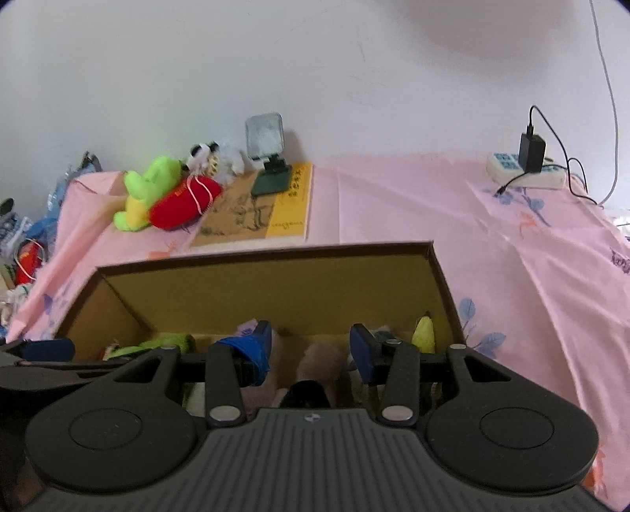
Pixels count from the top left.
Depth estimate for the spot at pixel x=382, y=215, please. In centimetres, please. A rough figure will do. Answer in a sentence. From the lens, the spot at pixel x=382, y=215 is about 42 centimetres away.
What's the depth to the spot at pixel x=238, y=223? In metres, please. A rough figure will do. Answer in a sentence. From the viewpoint of this photo, the spot at pixel x=238, y=223 is 0.45 metres away.
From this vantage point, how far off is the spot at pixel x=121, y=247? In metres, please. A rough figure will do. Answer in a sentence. In camera coordinates, the spot at pixel x=121, y=247 has a depth of 0.48 metres.
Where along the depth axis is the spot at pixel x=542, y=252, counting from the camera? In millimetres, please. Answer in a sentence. The estimated depth of the spot at pixel x=542, y=252 from the camera is 312 millimetres.
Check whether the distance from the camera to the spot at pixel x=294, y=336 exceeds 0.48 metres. no
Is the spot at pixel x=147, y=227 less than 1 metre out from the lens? yes
